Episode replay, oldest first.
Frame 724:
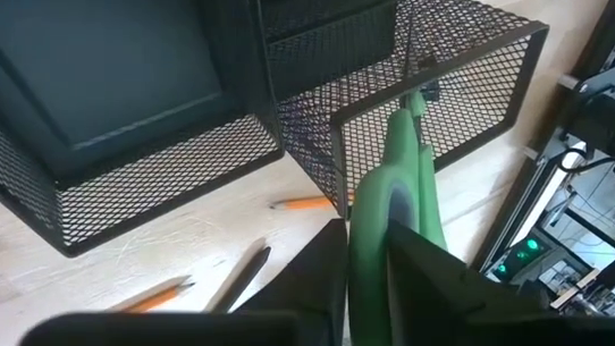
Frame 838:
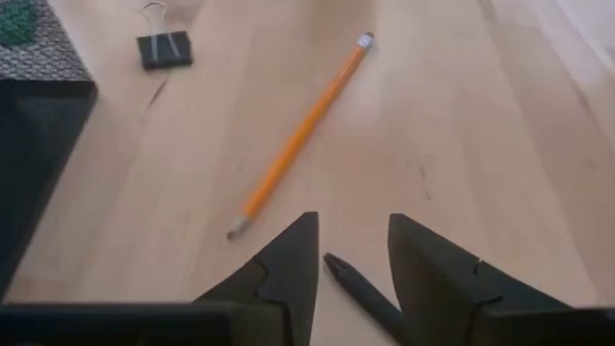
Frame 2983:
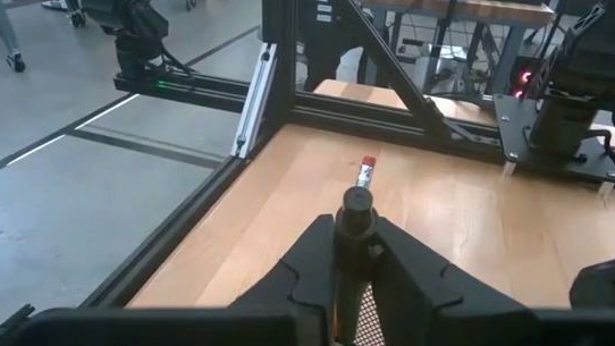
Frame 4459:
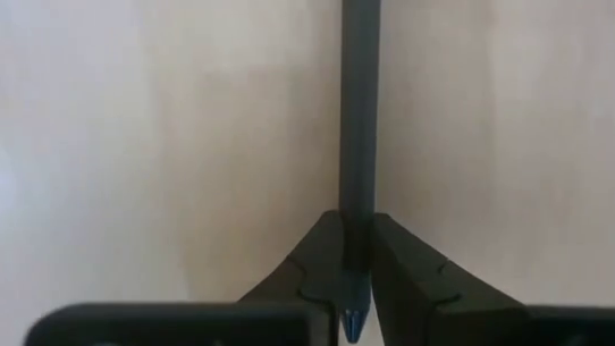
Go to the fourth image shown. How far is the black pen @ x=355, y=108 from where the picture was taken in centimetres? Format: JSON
{"estimate_cm": 9.9}

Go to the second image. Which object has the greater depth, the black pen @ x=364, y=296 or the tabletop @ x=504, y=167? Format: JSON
{"estimate": "tabletop"}

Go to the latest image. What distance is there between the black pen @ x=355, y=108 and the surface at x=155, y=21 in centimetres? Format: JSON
{"estimate_cm": 6.0}

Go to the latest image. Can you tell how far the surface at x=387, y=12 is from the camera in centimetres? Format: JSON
{"estimate_cm": 9.6}

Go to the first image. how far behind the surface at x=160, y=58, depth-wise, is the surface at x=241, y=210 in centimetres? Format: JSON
{"estimate_cm": 9.7}

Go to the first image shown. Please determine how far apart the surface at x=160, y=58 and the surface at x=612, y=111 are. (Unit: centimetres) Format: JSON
{"estimate_cm": 47.6}

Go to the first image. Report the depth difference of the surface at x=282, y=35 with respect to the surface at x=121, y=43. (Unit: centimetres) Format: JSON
{"estimate_cm": 3.7}

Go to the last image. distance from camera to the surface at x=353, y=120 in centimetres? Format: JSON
{"estimate_cm": 9.9}

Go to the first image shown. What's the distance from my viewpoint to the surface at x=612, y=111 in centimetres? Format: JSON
{"estimate_cm": 40.2}

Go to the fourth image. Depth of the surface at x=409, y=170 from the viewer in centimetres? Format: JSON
{"estimate_cm": 10.1}

